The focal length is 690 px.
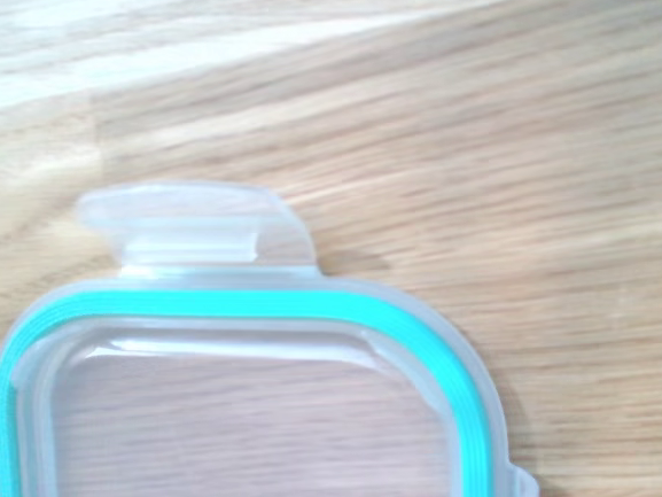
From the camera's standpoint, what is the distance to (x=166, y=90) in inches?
6.47

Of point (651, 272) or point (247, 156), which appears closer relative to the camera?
point (651, 272)

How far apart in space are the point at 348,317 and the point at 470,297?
27 millimetres

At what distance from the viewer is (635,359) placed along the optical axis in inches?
5.48

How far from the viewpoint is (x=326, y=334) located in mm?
157

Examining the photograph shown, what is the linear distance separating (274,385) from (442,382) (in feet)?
0.131

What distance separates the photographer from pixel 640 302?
0.138 m

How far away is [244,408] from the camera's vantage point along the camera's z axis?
165 millimetres

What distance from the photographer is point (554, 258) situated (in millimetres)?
142

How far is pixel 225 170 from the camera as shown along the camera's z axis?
16.2 cm

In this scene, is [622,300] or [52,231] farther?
[52,231]

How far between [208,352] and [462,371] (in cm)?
6.1

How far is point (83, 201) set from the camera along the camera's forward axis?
174mm

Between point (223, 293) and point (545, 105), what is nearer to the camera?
point (545, 105)

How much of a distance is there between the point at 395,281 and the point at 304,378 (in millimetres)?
31

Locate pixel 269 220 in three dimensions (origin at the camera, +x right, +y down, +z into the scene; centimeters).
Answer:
(-1.4, -0.6, 15.8)

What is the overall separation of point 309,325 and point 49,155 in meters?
0.079

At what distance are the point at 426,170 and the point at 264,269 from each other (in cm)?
4.4

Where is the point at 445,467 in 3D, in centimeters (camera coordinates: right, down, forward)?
(2.5, 4.9, 15.2)

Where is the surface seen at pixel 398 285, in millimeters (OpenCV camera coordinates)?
(15, 8, 152)

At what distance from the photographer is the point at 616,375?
14.0 centimetres
